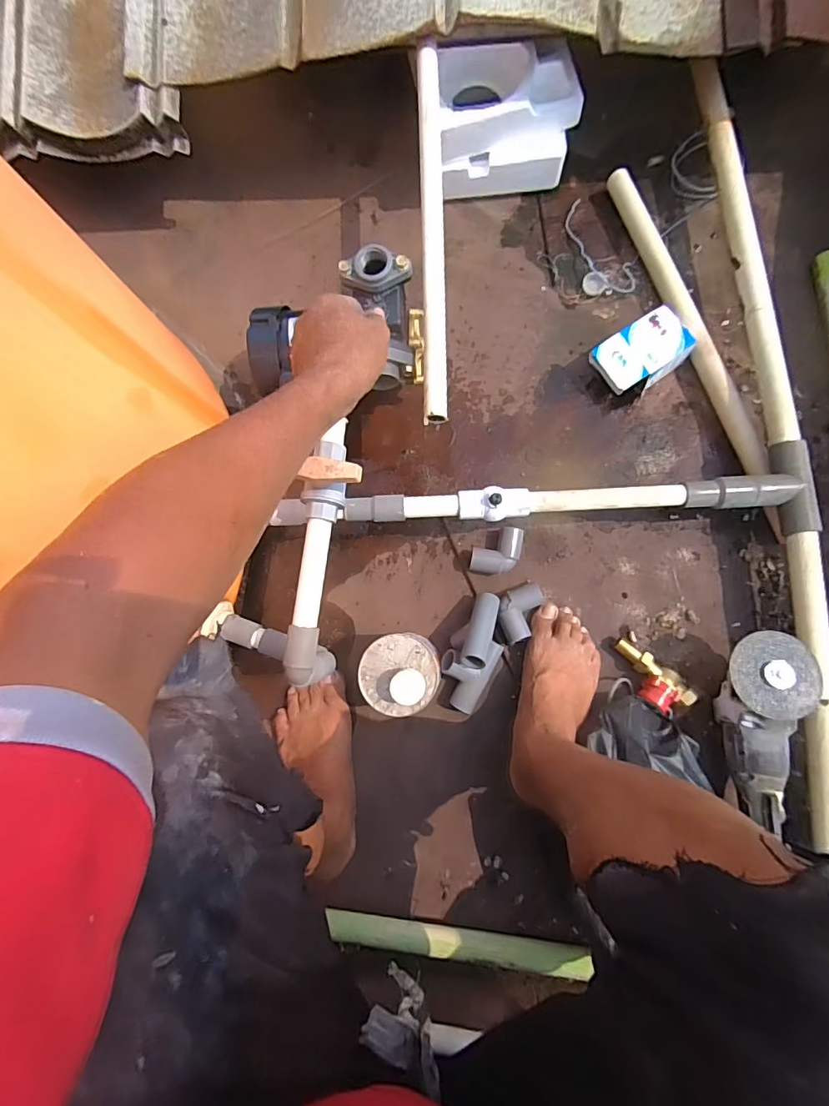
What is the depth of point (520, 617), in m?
0.65
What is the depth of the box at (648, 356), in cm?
69.4
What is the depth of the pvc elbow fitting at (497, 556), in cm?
67.8
